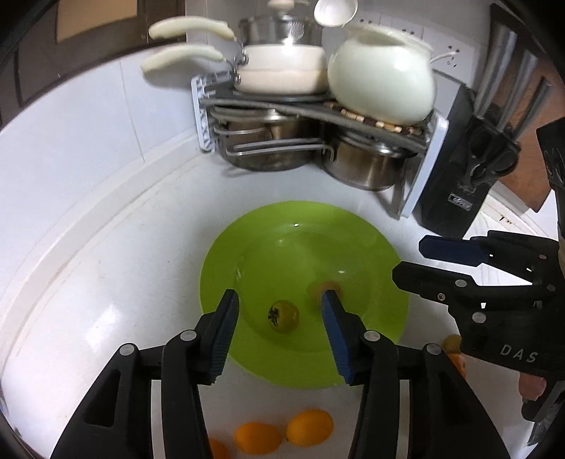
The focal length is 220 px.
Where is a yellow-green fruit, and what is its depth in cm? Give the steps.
Pixel: (283, 315)
Edges: (267, 316), (299, 316)
Apparent size = 299 - 267 = 32 px
Physical size ~ 2.7 cm
Distance from the camera = focal length * physical size / apparent size = 220 * 2.7 / 32 = 18.6 cm
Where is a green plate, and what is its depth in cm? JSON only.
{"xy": [226, 268], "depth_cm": 21.9}
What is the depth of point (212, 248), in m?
0.23
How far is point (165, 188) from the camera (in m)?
0.33
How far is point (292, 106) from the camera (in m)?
0.25
